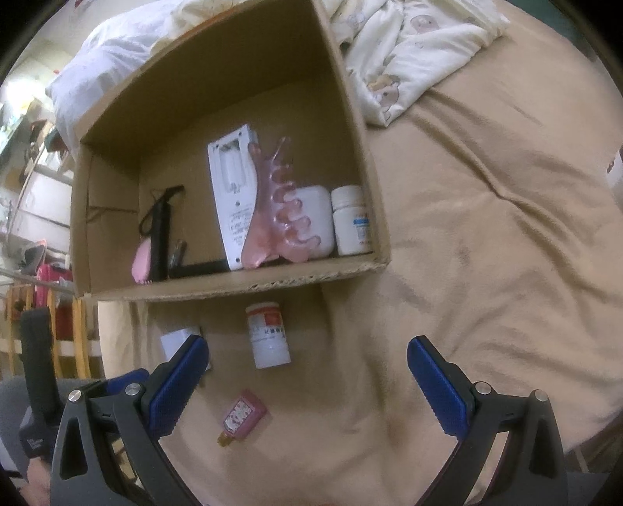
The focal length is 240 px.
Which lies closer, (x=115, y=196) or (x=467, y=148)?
(x=467, y=148)

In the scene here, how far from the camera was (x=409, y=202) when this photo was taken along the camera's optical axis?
0.545 feet

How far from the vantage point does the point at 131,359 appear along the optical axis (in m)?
0.226

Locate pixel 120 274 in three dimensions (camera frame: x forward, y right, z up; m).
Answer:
(0.215, -0.221, -0.005)

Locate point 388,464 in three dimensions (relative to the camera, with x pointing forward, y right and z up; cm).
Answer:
(12.5, 5.6, -14.1)

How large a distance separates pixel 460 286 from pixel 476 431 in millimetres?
117

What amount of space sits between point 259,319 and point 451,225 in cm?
15.4

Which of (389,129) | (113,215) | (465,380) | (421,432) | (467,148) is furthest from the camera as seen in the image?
(113,215)

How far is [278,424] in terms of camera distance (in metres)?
0.159

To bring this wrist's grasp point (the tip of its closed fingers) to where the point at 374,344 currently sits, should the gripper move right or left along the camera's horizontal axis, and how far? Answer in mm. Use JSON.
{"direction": "right", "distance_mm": 42}

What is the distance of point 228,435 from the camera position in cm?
16.4

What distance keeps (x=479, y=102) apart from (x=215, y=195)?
0.885 feet

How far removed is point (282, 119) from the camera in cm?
18.1

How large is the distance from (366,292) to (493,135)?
7.27 inches

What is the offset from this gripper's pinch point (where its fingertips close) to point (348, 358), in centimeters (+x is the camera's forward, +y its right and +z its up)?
(2.5, 2.5, -2.4)

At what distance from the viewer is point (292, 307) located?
176mm

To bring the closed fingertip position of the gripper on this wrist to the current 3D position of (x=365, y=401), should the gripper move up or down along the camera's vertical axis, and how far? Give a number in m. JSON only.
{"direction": "down", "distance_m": 0.054}

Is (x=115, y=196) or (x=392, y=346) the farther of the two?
(x=115, y=196)

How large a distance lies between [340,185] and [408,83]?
0.138 m

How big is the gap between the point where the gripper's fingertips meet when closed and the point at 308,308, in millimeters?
43

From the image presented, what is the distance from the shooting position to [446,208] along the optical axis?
15.5cm

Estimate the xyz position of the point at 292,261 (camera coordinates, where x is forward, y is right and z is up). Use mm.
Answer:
(162, -12, 6)

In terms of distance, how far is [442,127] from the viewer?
6.42 inches

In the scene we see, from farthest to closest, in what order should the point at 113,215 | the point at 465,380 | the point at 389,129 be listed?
the point at 113,215 > the point at 389,129 > the point at 465,380

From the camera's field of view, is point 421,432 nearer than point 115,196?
Yes

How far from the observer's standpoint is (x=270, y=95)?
0.183 meters

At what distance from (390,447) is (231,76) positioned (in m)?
0.323
